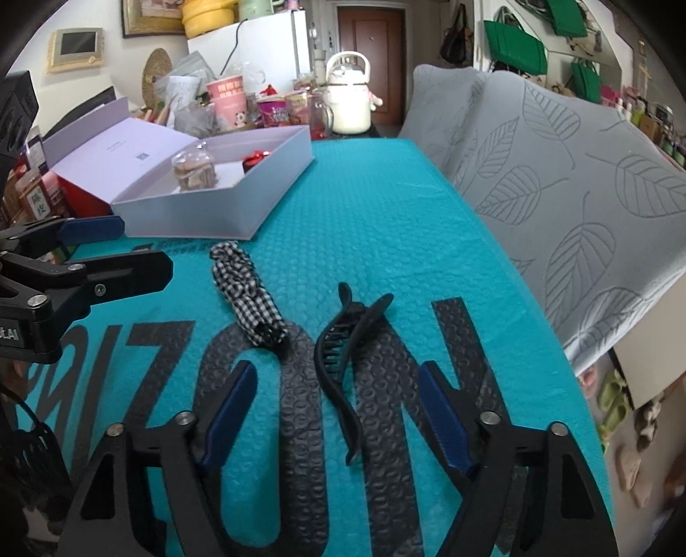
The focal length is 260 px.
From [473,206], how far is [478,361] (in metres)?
0.337

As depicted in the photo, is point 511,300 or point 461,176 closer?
point 511,300

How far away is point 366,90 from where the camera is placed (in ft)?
1.406

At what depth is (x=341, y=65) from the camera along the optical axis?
0.405 m

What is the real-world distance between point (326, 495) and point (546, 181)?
1.353 ft

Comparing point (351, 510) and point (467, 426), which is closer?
point (467, 426)

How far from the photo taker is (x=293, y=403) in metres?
0.139

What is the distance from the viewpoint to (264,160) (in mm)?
243

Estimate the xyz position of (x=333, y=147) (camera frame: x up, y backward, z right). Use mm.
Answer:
(245, -398, -7)

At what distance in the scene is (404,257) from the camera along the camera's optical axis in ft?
0.697

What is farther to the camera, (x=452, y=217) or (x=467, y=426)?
(x=452, y=217)

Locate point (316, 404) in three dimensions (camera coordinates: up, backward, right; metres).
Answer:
(-0.063, -0.138, -0.012)

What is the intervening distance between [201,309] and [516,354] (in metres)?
0.228

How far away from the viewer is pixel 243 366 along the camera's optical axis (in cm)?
9.9

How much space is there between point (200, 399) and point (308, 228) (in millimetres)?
178

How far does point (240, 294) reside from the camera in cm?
16.9

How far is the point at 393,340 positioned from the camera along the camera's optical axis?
6.39 inches
